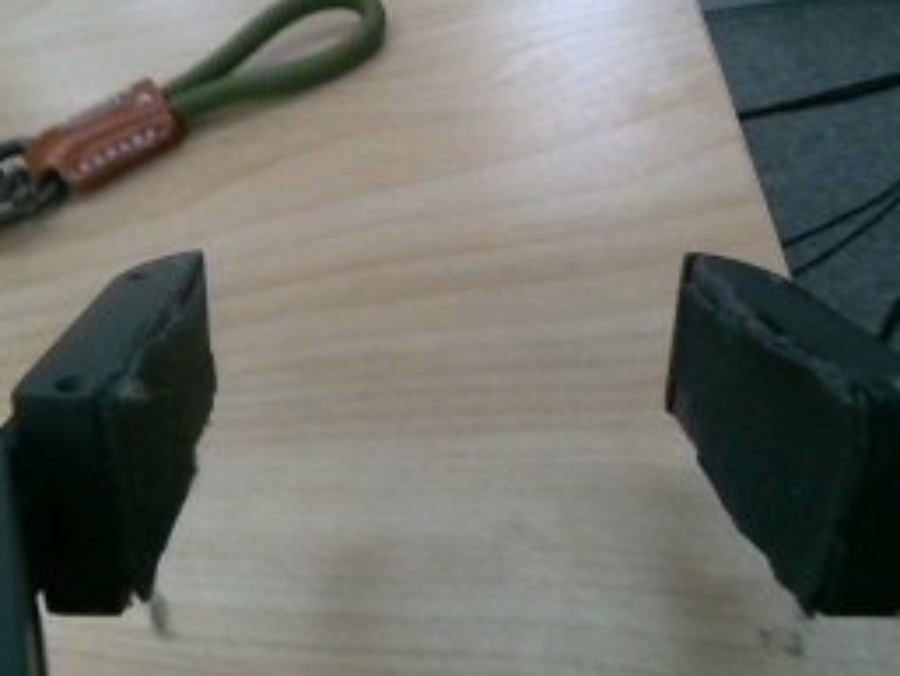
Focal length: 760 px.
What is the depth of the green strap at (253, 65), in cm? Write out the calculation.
True span: about 6.6 cm
Edges: (170, 107), (380, 2)
Apparent span = sqrt((380 - 170)^2 + (107 - 2)^2) = 235 px
Distance from the camera = focal length * true span / apparent span = 760 * 6.6 / 235 = 21.3 cm
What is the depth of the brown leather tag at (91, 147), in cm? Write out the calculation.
True span: about 3.8 cm
Edges: (32, 179), (165, 108)
Apparent span = sqrt((165 - 32)^2 + (179 - 108)^2) = 151 px
Distance from the camera = focal length * true span / apparent span = 760 * 3.8 / 151 = 19.1 cm
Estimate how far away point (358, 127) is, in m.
0.193
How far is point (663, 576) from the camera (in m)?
0.111
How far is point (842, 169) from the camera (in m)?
1.004
